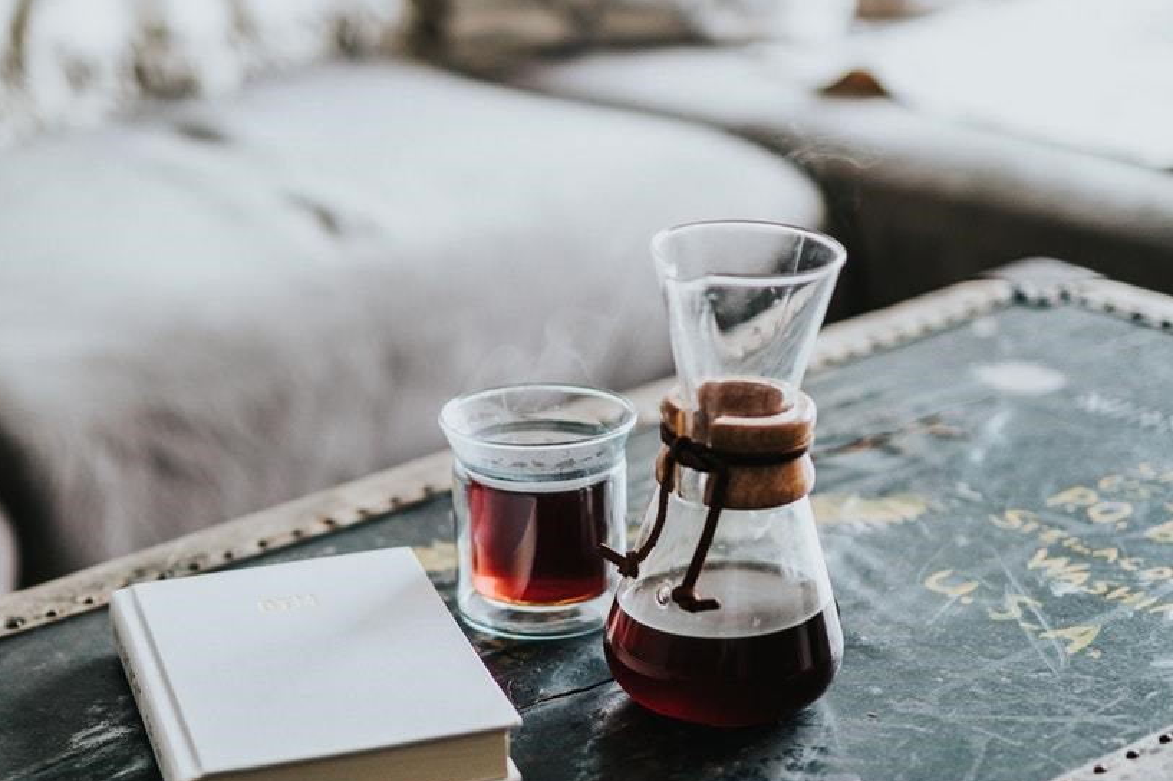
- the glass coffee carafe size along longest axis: 0.2 meters
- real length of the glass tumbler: 0.1 meters
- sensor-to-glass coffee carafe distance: 1.4 meters
